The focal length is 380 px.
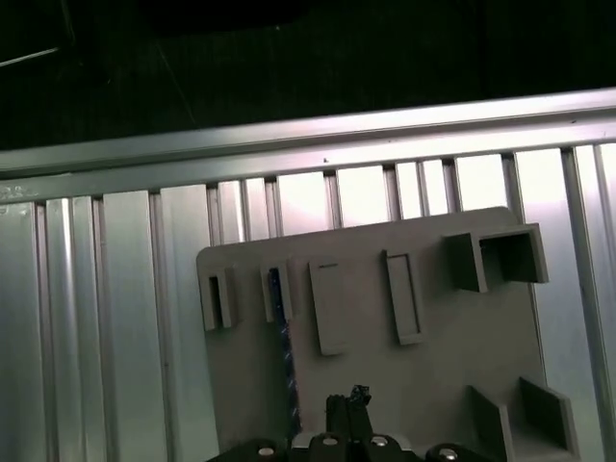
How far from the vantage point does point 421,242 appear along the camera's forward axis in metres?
0.244

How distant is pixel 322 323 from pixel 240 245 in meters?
0.072

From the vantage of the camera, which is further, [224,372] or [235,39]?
[235,39]

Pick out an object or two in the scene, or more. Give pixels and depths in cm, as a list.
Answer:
- grey holder tray (433, 386): 24.1 cm

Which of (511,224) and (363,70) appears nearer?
(511,224)

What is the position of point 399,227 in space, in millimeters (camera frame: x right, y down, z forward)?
(59, -5, 245)

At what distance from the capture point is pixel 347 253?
243 mm

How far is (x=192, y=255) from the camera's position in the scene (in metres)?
0.252

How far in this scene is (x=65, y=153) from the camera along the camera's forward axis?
254 mm

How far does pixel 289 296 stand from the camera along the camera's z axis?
224 mm

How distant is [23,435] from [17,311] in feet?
0.266

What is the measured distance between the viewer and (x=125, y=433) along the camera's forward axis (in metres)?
0.248

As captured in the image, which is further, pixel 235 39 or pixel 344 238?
pixel 235 39

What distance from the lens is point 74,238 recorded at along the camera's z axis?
253 mm

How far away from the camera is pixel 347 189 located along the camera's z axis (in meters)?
0.253

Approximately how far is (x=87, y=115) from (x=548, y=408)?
1200 mm

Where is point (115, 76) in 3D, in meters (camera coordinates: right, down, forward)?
(-0.534, -0.441, 1.050)

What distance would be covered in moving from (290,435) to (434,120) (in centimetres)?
22.5
